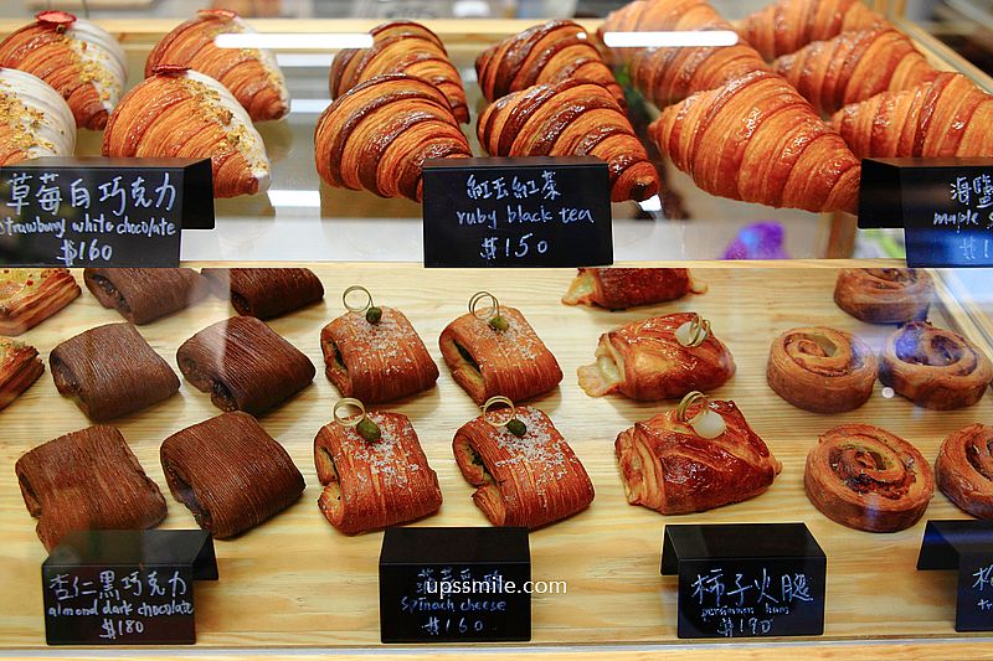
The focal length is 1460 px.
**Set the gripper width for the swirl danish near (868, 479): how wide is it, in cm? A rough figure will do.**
9 centimetres

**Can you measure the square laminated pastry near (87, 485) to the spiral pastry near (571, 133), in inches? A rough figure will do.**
16 inches

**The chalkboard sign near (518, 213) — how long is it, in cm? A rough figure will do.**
11 centimetres

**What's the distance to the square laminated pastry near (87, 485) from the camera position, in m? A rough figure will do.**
1.03 metres

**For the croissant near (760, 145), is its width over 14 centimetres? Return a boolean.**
False

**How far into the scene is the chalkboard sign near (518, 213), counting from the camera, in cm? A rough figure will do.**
88 centimetres

